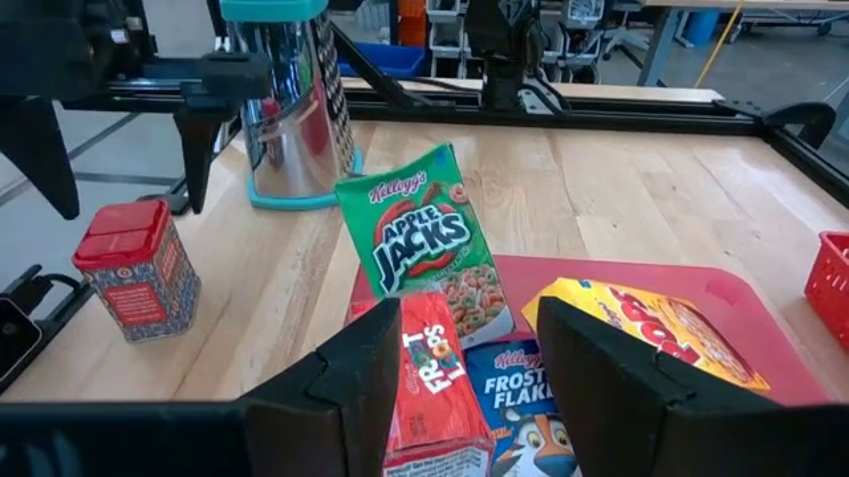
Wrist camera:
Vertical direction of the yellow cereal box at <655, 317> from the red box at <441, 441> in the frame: up
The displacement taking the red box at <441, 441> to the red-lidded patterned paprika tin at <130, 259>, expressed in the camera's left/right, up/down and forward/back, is 7.5 inches left, 2.2 inches up and 5.0 inches forward.
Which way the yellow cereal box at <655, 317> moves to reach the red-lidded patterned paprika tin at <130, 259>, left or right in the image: left.
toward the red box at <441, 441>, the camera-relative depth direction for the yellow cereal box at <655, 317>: closer
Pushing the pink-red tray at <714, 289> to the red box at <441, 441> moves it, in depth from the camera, closer
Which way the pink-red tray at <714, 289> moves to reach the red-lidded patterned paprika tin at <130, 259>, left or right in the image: left.
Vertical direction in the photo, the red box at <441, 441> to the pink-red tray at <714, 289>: up.
